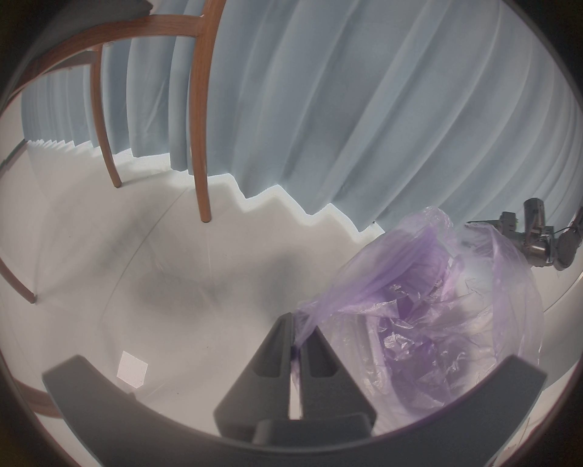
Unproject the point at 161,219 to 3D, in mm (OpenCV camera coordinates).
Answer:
(-334, -37, 332)

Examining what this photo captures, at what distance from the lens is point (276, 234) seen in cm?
43.1

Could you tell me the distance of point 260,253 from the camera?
1.241ft

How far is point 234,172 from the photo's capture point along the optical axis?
467 mm

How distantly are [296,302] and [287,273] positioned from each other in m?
0.073

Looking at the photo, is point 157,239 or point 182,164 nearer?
point 157,239

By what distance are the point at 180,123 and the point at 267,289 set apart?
443mm

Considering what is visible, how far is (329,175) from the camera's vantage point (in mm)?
384

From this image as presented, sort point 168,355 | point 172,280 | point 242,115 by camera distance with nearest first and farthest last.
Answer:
1. point 168,355
2. point 172,280
3. point 242,115

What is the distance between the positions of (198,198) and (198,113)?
0.180 meters

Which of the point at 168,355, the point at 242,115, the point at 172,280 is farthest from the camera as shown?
the point at 242,115

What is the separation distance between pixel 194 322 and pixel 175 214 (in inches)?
10.89

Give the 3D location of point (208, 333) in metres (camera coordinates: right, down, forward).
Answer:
(-0.151, 0.179, 0.234)

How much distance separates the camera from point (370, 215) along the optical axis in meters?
0.473

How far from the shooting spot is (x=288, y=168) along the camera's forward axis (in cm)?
47.0

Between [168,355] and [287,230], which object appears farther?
[287,230]

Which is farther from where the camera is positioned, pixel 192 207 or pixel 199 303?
pixel 192 207

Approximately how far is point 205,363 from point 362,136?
0.547 metres

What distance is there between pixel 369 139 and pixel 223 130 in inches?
15.37

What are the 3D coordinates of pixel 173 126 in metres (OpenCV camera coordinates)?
(-0.290, -0.263, 0.280)

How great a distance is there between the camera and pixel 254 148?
0.327 meters

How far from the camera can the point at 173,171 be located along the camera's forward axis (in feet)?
1.442

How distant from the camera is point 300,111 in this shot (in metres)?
0.320
